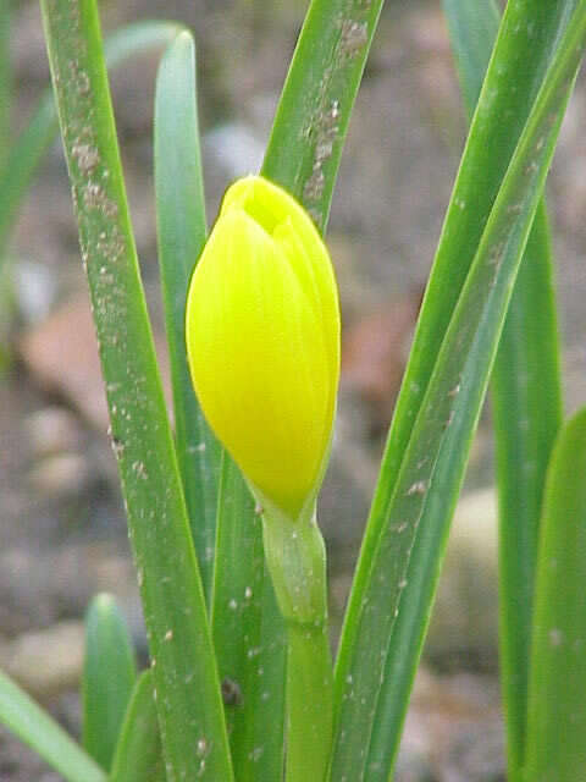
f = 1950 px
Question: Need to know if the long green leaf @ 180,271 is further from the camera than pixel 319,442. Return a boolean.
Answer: True

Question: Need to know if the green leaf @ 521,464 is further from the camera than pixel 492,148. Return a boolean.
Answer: True

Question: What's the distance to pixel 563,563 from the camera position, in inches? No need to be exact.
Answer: About 9 in

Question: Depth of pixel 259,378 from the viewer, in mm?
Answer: About 184 mm

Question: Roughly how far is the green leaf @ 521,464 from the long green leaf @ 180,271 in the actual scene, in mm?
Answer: About 52 mm

